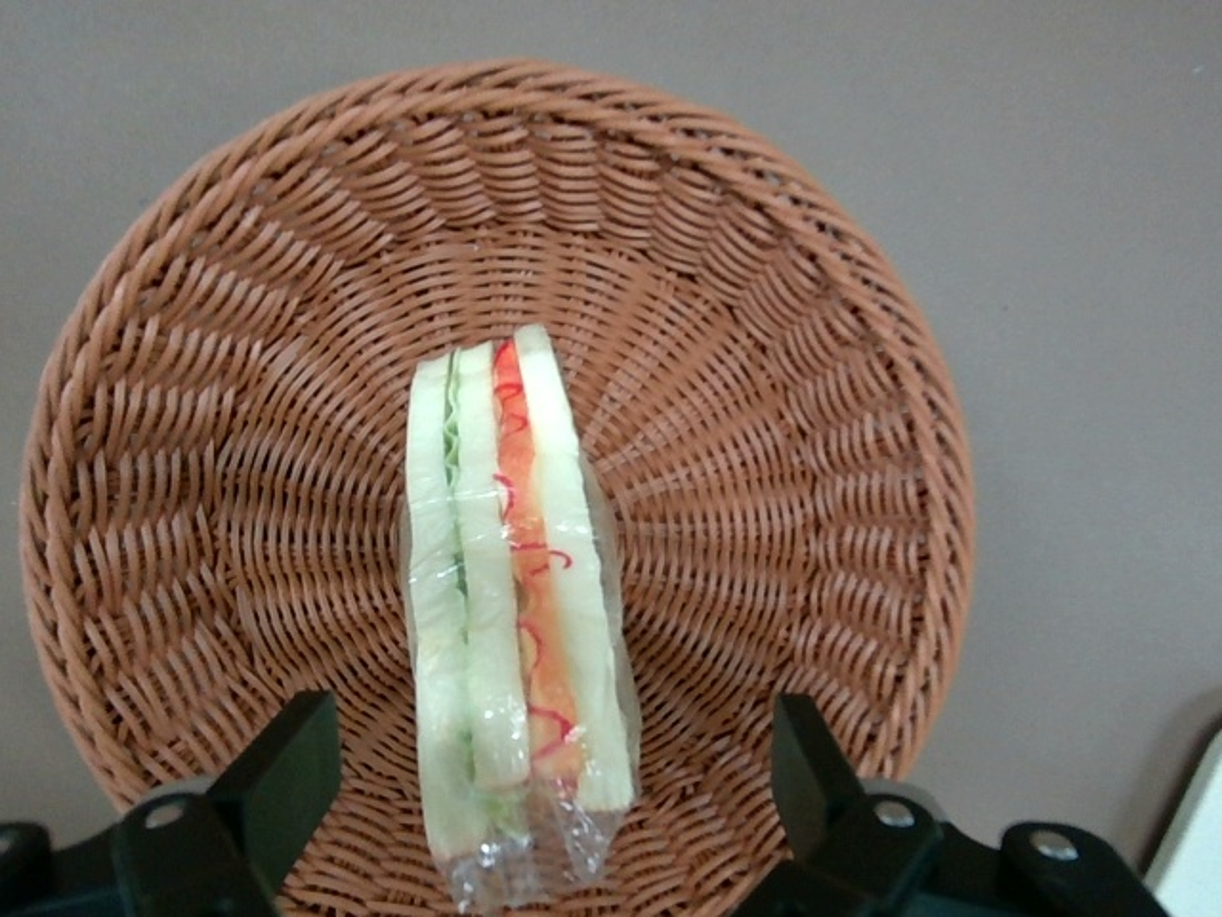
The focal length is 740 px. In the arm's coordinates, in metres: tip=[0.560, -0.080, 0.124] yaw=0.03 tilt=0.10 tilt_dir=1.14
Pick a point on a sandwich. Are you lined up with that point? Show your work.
Sandwich: at (506, 631)
Going straight down, the gripper lands at: (561, 702)
Error right in the image ≈ -0.014 m
Error up in the image ≈ 0.013 m
Image right, in the arm's axes = (cos(yaw), sin(yaw)) = (cos(0.03), sin(0.03)) = (1.000, 0.030)
Image up, in the arm's axes = (-sin(yaw), cos(yaw)) = (-0.030, 1.000)
Move = error right * image right + error up * image up = -0.014 * (1.000, 0.030) + 0.013 * (-0.030, 1.000) = (-0.014, 0.013) m
Goal = tip + move = (0.560, -0.080) + (-0.014, 0.013) = (0.546, -0.067) m
Distance to move = sqrt((-0.014)^2 + 0.013^2) = 0.019 m
Lined up (within 0.02 m)? 0.019 < 0.02, so yes
